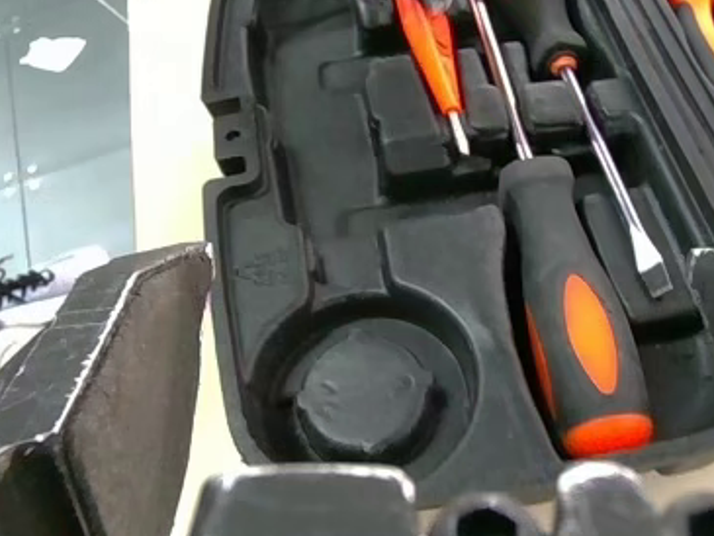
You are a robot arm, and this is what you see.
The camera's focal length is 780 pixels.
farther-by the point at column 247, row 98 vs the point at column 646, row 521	20.5 cm
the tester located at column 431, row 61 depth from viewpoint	25.4 cm
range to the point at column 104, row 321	7.0 cm
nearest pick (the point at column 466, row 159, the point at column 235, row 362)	The point at column 235, row 362
